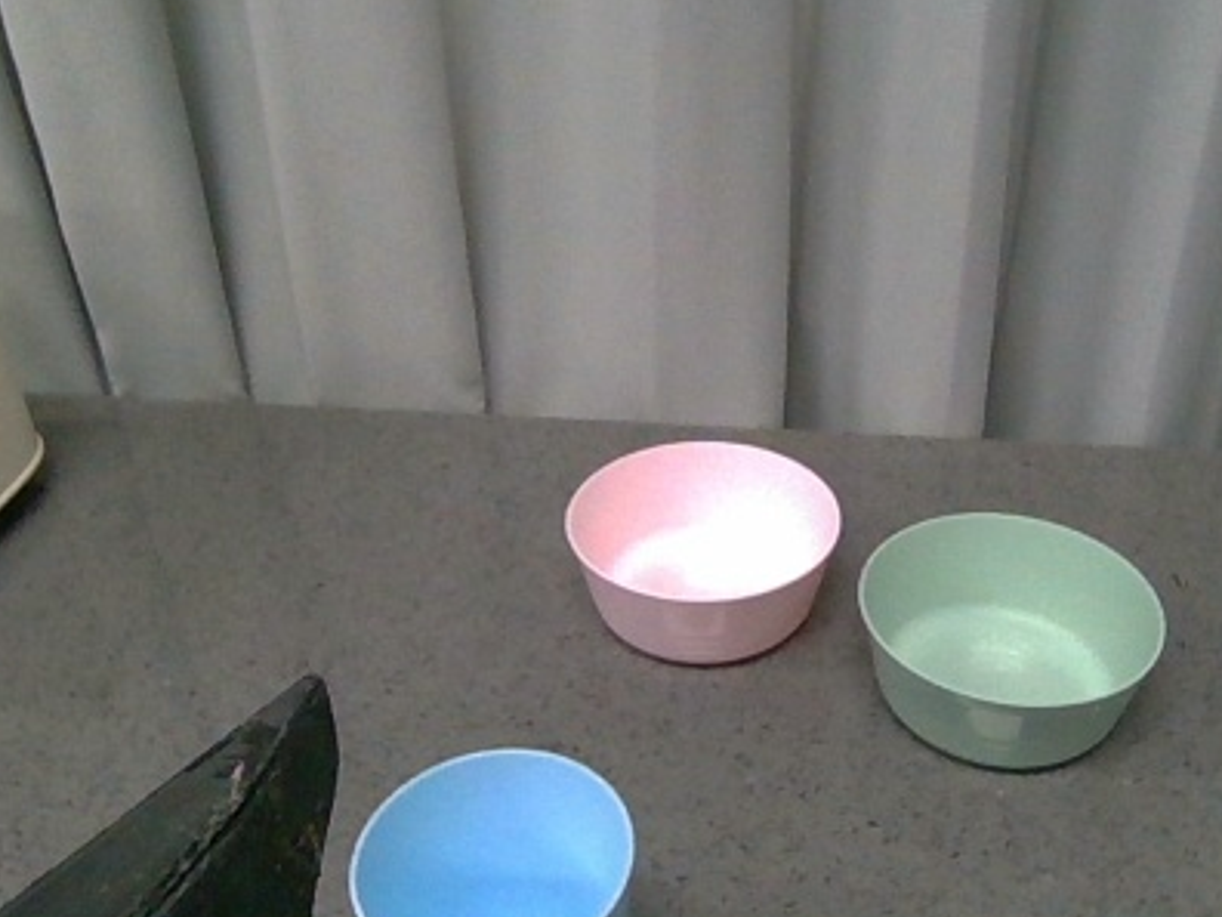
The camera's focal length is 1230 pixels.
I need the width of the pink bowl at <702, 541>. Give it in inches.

I'd say 4.4 inches.

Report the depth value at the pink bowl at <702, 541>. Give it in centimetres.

58.6 centimetres or so.

